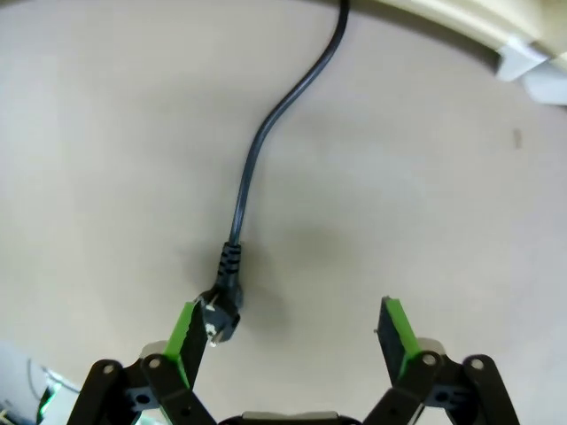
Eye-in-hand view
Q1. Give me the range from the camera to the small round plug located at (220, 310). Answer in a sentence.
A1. It's 0.205 m away.

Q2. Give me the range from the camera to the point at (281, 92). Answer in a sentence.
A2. It's 0.207 m away.

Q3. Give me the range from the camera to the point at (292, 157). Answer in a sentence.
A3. It's 0.217 m away.

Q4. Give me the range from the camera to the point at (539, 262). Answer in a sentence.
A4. It's 0.226 m away.

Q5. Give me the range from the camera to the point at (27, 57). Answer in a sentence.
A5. It's 0.203 m away.

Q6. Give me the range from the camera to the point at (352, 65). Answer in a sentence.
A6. It's 0.201 m away.

